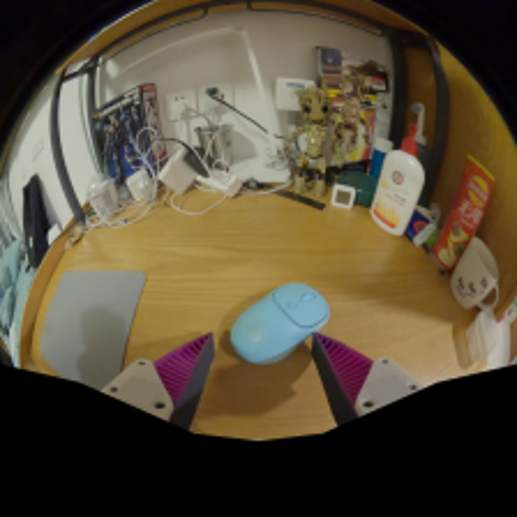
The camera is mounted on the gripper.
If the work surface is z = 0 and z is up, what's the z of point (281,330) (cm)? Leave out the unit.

4.6

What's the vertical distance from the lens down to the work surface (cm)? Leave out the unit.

20.7

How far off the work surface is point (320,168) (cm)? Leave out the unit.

5.6

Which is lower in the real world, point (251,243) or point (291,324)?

point (251,243)

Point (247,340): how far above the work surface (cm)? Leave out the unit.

3.8

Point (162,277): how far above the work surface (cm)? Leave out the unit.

0.0

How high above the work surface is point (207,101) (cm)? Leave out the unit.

20.1

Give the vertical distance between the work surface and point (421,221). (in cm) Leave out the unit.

2.8

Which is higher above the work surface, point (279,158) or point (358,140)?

point (358,140)

